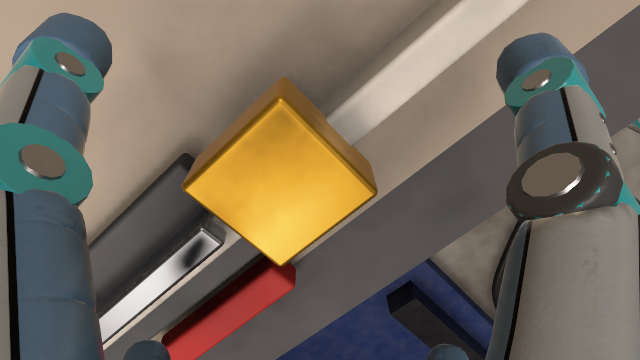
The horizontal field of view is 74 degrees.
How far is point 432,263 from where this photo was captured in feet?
4.59

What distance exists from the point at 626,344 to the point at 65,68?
93mm

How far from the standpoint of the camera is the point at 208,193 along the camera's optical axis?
5.24 inches

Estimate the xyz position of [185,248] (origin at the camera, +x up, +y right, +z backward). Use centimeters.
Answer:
(-2.5, -4.9, -15.6)

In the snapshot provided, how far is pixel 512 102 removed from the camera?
0.08 m

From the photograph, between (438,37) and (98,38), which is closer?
(98,38)

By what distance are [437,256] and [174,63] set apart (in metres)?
1.37

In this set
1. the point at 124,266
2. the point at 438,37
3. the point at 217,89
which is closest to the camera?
the point at 438,37

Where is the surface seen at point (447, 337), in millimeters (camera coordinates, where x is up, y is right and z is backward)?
(-516, 418, -1397)

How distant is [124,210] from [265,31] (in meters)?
0.09

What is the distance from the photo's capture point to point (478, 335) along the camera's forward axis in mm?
1512

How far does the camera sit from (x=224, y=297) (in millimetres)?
192

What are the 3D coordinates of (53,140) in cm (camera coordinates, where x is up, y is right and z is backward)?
(0.6, -4.0, -6.4)

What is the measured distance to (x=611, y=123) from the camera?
0.17 metres

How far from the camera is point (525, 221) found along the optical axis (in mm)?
60

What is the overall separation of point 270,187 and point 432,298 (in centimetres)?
140.2

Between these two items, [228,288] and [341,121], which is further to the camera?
[228,288]

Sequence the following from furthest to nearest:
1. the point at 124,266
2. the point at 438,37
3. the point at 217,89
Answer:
the point at 124,266 → the point at 217,89 → the point at 438,37

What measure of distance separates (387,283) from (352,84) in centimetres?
10.2

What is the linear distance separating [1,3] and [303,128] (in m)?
0.11

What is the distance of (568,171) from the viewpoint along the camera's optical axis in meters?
0.06

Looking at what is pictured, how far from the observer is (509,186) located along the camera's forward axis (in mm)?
67

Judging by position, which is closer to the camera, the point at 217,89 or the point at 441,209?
the point at 217,89
